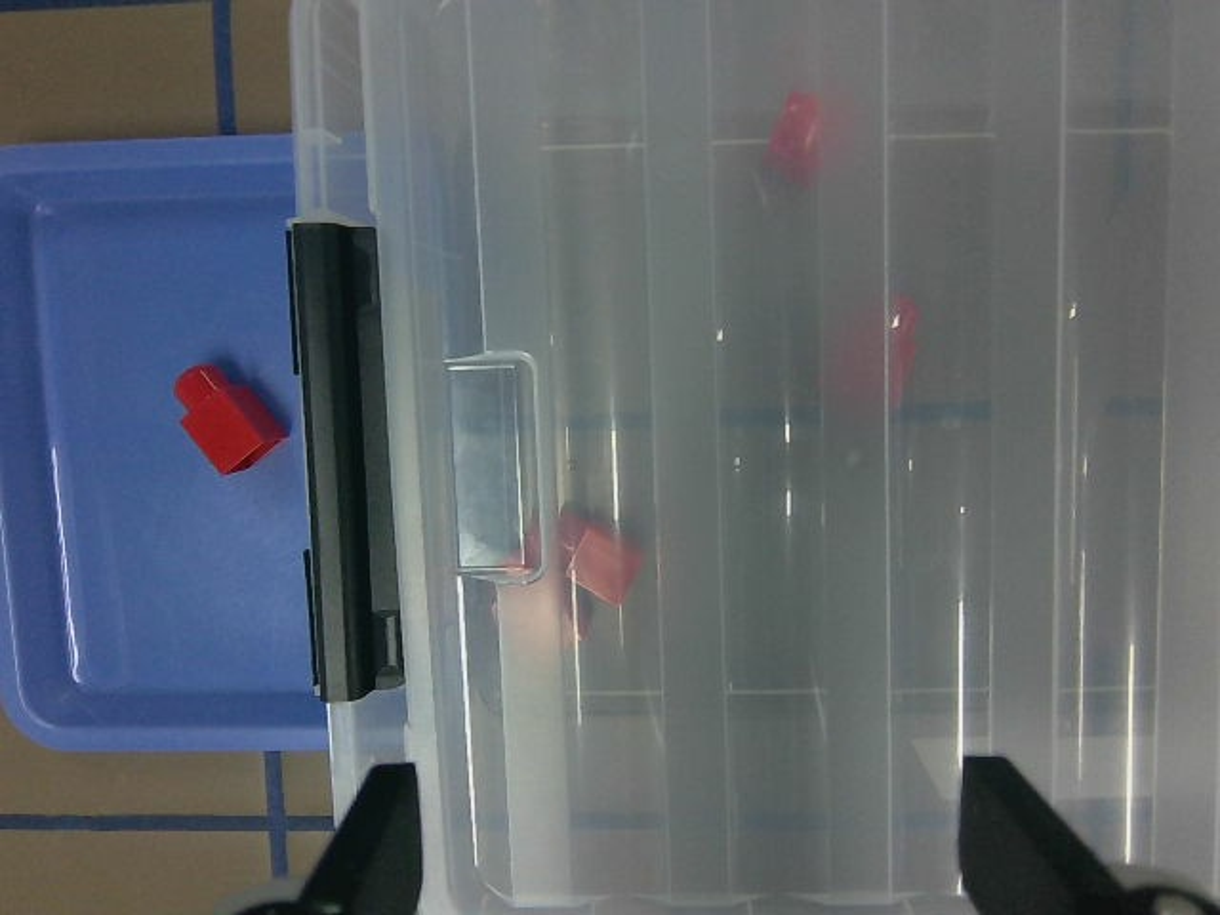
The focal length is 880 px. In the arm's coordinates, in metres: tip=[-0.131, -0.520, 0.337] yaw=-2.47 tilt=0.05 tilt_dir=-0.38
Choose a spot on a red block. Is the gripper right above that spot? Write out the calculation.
Red block: at (235, 429)
Where the gripper would land: (658, 526)
Offset right in the image ≈ -0.216 m
Offset up in the image ≈ 0.056 m
Image right, in the arm's axes = (cos(yaw), sin(yaw)) = (cos(-2.47), sin(-2.47)) = (-0.783, -0.622)
Image up, in the arm's axes = (-sin(yaw), cos(yaw)) = (0.622, -0.783)
Move = offset right · image right + offset up · image up = -0.216 · (-0.783, -0.622) + 0.056 · (0.622, -0.783) = (0.204, 0.091) m
New position = tip + move = (-0.131, -0.520) + (0.204, 0.091) = (0.073, -0.429) m
Distance to move = √(0.204² + 0.091²) = 0.223 m
Lined up (within 0.02 m)? 0.223 ≥ 0.02, so no
